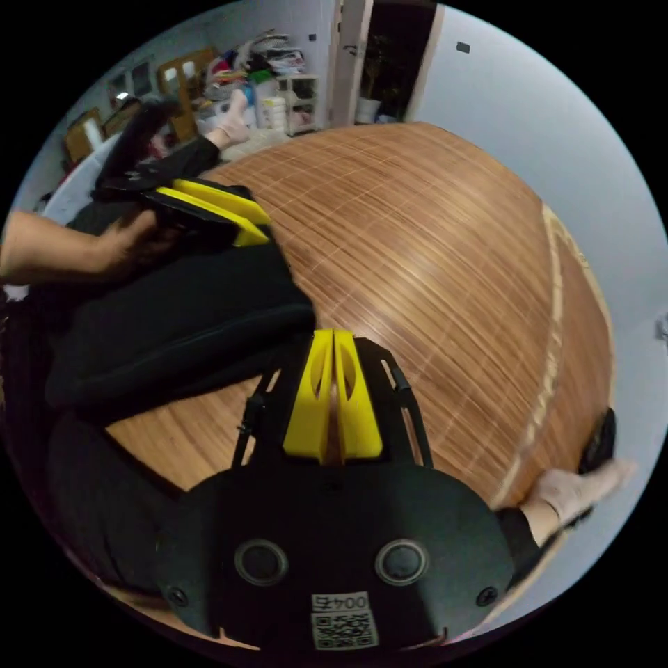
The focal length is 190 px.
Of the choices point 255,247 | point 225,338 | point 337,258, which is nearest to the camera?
point 225,338

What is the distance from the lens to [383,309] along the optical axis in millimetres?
199

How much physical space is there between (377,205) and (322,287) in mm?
175

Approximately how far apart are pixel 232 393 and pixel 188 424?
0.202ft

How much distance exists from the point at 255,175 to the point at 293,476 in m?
0.424

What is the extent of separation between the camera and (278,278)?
0.527 feet

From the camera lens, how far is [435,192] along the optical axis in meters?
0.283

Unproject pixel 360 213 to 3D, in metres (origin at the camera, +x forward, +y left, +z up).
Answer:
(0.243, -0.035, 0.181)

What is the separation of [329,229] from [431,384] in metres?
0.221

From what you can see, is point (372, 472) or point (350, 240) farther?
point (350, 240)

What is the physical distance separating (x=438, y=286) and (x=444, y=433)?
168mm

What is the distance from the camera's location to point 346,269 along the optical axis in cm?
21.2

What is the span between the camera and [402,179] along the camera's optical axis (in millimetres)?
286

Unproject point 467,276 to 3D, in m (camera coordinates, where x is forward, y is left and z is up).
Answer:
(0.223, -0.181, 0.087)

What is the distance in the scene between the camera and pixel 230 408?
0.526 feet

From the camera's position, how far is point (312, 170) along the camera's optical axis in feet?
0.896

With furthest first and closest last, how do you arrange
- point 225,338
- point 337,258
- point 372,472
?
point 337,258
point 225,338
point 372,472

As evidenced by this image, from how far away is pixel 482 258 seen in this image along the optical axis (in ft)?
0.781

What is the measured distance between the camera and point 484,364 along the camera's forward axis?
18.6 cm

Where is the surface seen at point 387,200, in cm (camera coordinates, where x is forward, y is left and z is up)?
(25.8, -8.2, 22.1)

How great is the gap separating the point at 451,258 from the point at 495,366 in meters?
0.155

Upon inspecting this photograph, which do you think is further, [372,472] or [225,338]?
[225,338]

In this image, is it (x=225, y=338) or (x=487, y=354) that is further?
(x=487, y=354)
